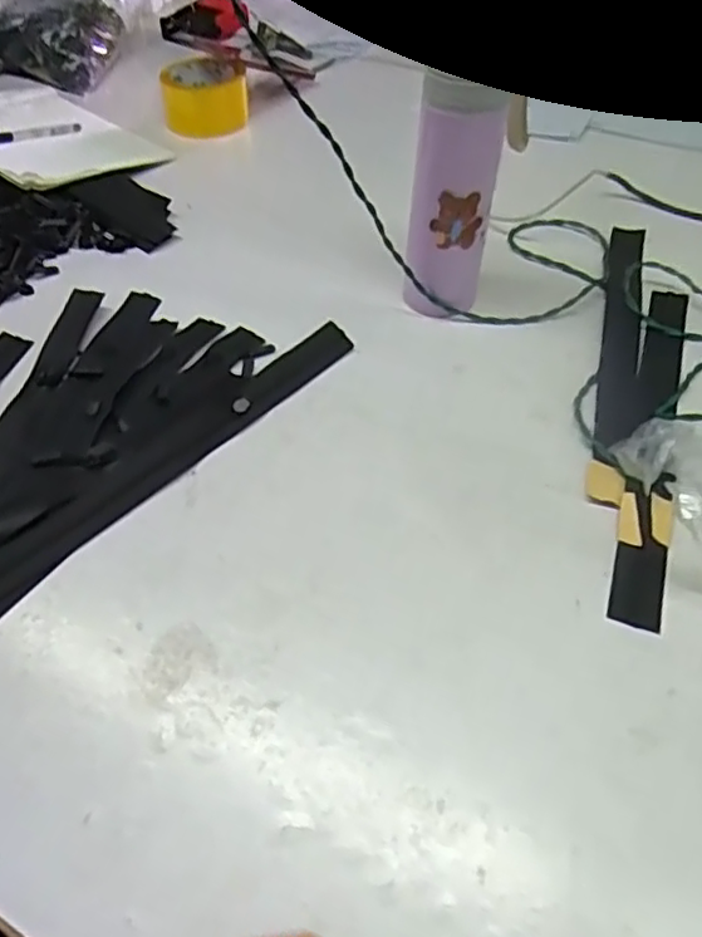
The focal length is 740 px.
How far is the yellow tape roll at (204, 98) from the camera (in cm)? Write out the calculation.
Edge pixels: (161, 98), (248, 98)
True span ≈ 10.5 cm
Span in the image = 248 - 161 = 87 px
Depth = focal length × true span / span in the image = 740 × 10.5 / 87 = 89.3 cm
